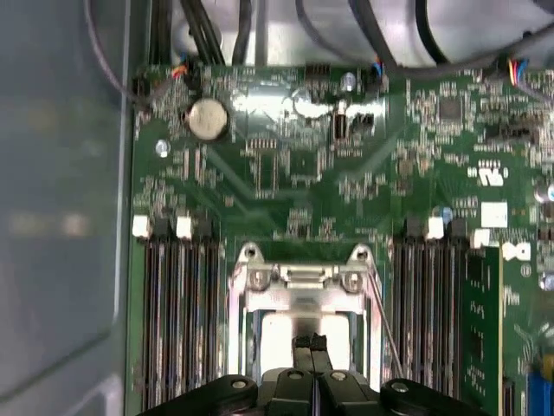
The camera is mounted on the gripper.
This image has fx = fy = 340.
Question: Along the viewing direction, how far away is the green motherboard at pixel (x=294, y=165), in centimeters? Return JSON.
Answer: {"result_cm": 17.4}

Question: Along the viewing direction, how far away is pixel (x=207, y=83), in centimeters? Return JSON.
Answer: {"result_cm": 17.7}

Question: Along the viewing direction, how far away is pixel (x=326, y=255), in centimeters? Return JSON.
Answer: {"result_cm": 17.2}

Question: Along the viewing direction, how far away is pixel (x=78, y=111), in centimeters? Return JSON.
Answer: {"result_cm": 13.7}

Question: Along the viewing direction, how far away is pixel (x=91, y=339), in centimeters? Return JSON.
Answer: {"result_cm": 14.7}

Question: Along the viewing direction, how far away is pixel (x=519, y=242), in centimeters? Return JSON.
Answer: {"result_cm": 17.0}

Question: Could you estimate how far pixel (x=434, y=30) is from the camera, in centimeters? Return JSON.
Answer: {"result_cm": 18.8}

